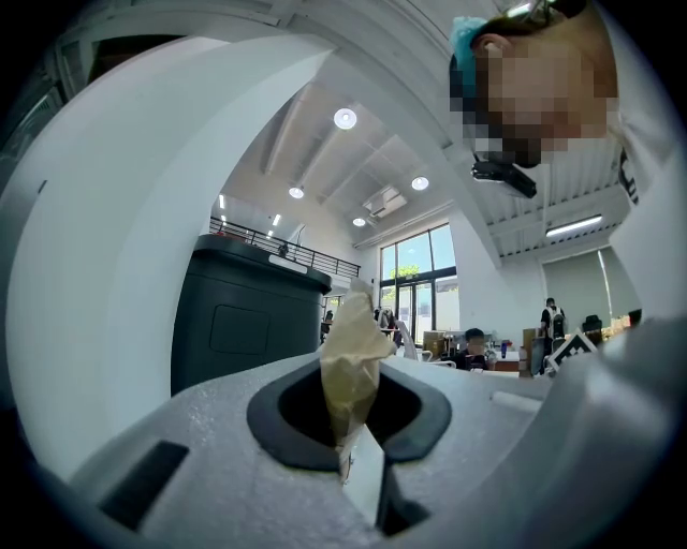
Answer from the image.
Prompt: depth of the surface at 300,216
a: 19.3 feet b: 40.7 feet c: 9.2 feet d: 4.4 feet
Response: a: 19.3 feet

Prompt: In this picture, how far from the camera is the surface at 421,291?
a: 1.8 feet b: 3.8 feet c: 8.2 feet d: 17.4 feet
Response: d: 17.4 feet

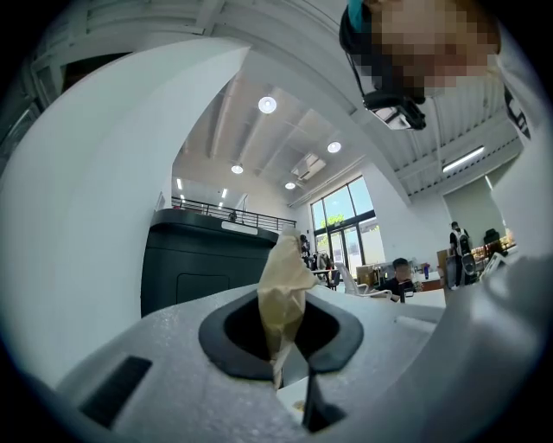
Prompt: depth of the surface at 230,168
a: 32.1 feet b: 6.5 feet c: 11.0 feet d: 18.8 feet
Response: d: 18.8 feet

Prompt: In this picture, how far from the camera is the surface at 383,259?
a: 39.3 feet b: 22.2 feet c: 12.5 feet d: 69.5 feet
Response: c: 12.5 feet

